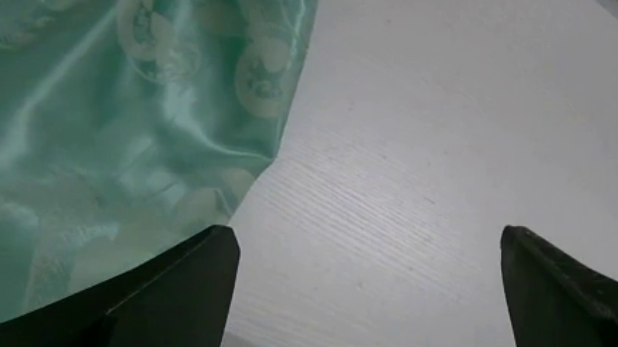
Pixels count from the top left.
What distance lies between the cloth at pixel column 100, row 67 and the tips of the gripper (mm)?
=> 238 millimeters
